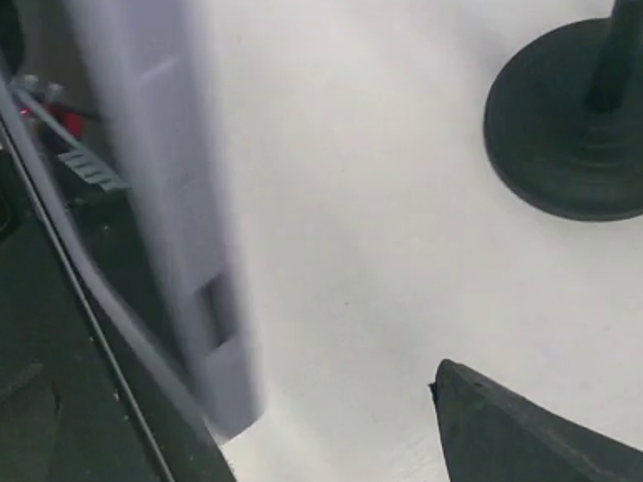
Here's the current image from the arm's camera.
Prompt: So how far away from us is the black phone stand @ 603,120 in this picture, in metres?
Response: Approx. 0.347 m.

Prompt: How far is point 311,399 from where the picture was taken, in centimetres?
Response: Approx. 34.0 cm.

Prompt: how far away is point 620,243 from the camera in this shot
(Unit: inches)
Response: Approx. 13.4 in.

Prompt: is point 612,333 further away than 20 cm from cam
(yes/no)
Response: Yes.

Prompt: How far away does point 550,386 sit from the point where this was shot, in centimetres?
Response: Approx. 32.0 cm.

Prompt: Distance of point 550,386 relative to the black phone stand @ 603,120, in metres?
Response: Approx. 0.136 m.

